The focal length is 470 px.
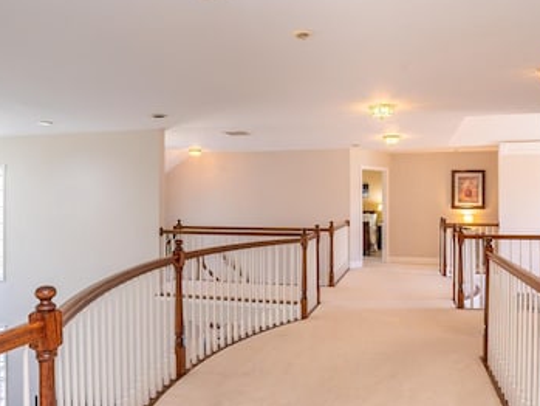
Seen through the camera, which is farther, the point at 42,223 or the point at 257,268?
the point at 42,223

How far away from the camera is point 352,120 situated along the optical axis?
236 inches

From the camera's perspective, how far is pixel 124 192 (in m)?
7.06

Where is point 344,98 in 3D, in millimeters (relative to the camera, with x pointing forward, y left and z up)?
(4680, -759, 1058)

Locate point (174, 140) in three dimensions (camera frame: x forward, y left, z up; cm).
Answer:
(826, 167, 110)

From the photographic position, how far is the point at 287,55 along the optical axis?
10.9ft

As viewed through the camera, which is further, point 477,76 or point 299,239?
point 299,239

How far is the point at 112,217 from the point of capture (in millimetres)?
7122

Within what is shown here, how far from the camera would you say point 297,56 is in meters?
3.36

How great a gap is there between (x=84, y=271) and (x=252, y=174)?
373 cm

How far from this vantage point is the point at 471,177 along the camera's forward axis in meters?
9.53

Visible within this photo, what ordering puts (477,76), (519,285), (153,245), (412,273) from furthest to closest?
(412,273), (153,245), (477,76), (519,285)

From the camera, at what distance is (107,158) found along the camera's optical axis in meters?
7.15

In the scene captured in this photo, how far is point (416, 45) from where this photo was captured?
3087 mm

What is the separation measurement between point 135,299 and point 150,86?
81.1 inches

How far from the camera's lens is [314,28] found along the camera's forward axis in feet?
9.24

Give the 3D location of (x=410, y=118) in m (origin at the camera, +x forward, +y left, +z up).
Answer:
(5.87, -1.81, 1.08)

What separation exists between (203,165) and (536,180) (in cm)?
631

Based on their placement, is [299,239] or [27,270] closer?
[299,239]

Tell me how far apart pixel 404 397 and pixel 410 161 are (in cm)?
736

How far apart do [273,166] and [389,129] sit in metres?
3.07

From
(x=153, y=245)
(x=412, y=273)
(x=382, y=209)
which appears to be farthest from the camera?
(x=382, y=209)

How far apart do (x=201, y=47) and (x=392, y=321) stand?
12.0ft
